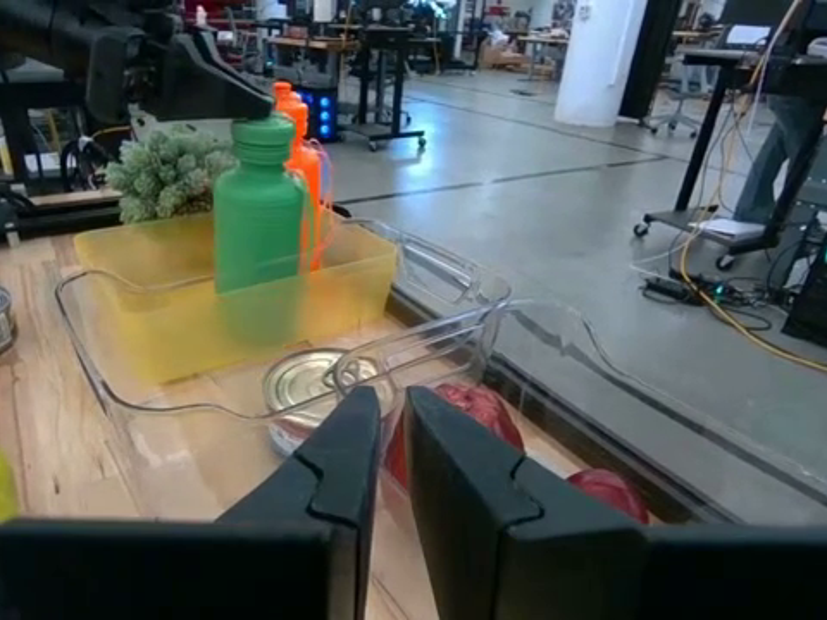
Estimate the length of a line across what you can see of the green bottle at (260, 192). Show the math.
True size ≈ 12.3 cm
Endpoints: (259, 121), (262, 283)
Apparent size = √((262 - 259)² + (283 - 121)²) = 162 px
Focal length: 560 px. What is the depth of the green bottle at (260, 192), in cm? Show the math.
Depth = focal length · true size / apparent size = 560 · 12.3 / 162 = 42.5 cm
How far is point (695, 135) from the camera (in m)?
5.811
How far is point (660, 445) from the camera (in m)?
0.354
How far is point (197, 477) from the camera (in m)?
0.350
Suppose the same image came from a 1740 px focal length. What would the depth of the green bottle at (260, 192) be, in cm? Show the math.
Depth = focal length · true size / apparent size = 1740 · 12.3 / 162 = 132.1 cm
